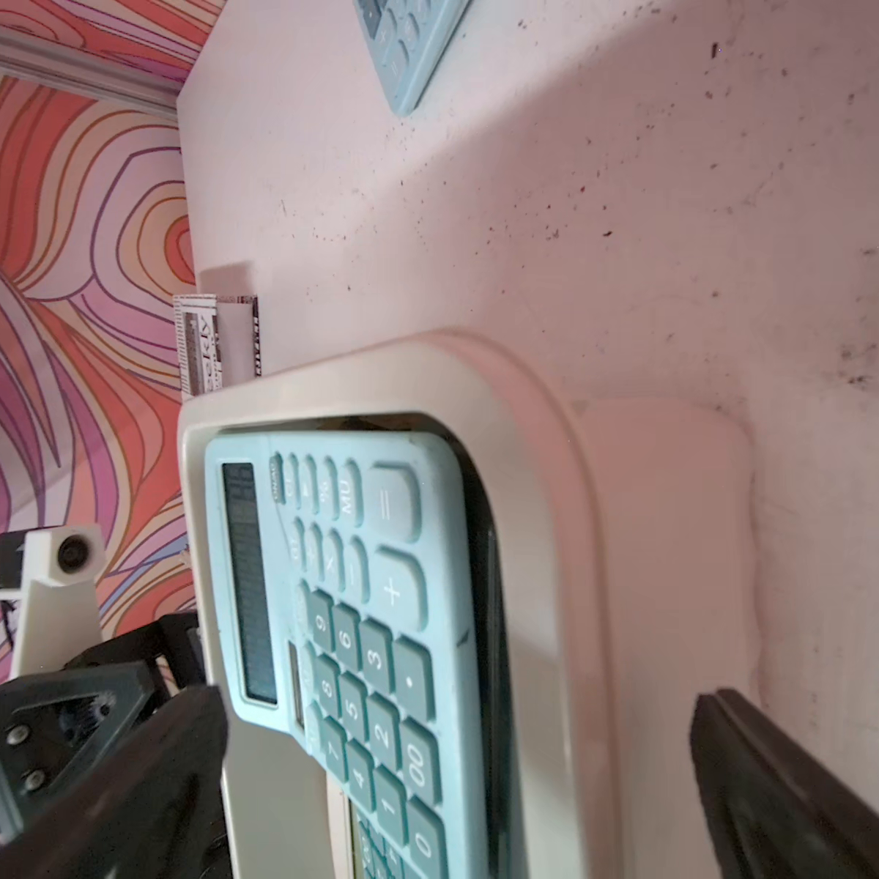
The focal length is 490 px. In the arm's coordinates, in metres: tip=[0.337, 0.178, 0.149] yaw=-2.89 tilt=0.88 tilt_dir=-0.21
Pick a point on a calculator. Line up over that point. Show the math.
Calculator: pixel (338, 514)
Spot straight below the gripper: (738, 553)
Error right in the picture ≈ -0.061 m
Error up in the picture ≈ 0.025 m
Picture right, in the arm's axes = (cos(yaw), sin(yaw)) = (cos(-2.89), sin(-2.89)) = (-0.969, -0.249)
Picture up, in the arm's axes = (-sin(yaw), cos(yaw)) = (0.249, -0.969)
Move = error right · picture right + error up · picture up = -0.061 · (-0.969, -0.249) + 0.025 · (0.249, -0.969) = (0.065, -0.009) m
New position = tip + move = (0.337, 0.178) + (0.065, -0.009) = (0.402, 0.169) m
Distance to move = √(0.065² + (-0.009)²) = 0.066 m
Lined up already (within 0.02 m)? 0.066 ≥ 0.02, so no
